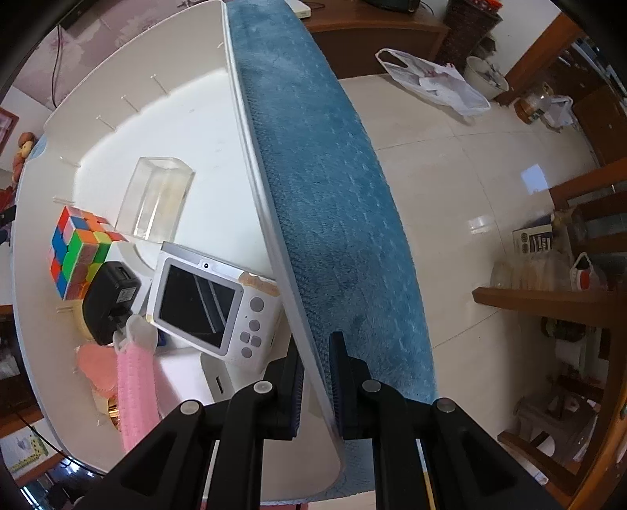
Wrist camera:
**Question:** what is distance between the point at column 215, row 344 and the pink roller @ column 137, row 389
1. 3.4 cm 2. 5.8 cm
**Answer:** 2

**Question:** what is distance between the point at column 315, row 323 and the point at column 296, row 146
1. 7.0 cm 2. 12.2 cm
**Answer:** 2

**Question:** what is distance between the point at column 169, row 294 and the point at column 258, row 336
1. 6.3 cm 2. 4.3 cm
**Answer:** 1

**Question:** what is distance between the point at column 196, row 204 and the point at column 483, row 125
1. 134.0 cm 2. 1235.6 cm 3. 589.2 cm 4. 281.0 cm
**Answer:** 1

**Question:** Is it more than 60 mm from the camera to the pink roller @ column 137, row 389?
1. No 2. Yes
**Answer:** 2

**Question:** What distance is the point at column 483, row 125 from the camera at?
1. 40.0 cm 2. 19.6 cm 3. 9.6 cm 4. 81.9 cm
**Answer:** 4

